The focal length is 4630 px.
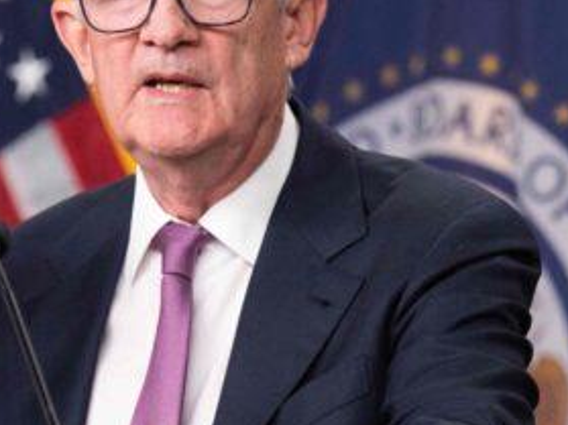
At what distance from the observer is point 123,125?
530 centimetres

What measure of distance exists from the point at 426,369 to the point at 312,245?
0.43m

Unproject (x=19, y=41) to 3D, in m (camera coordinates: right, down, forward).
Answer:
(-0.53, -0.34, 9.24)

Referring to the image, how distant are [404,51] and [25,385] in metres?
3.50

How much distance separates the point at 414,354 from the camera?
4.81 m

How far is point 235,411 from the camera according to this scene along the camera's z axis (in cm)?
482

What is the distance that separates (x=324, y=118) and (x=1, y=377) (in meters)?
3.47

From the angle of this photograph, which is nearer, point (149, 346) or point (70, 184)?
point (149, 346)

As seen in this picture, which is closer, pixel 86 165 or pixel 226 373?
pixel 226 373

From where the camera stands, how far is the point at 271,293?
16.5ft

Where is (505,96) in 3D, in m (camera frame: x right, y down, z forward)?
(0.40, -0.21, 8.45)

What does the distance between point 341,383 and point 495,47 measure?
12.2ft

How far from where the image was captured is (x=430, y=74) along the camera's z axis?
8565 millimetres

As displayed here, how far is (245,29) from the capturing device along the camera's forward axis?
5317 millimetres

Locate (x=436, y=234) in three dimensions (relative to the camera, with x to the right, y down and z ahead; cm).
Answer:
(17, 2, 506)

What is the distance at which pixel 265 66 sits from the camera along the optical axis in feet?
17.8

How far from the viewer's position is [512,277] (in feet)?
16.5

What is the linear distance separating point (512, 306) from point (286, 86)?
692 mm

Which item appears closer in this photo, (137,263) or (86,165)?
(137,263)

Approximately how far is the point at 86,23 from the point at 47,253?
0.39 meters

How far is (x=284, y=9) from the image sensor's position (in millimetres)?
5494
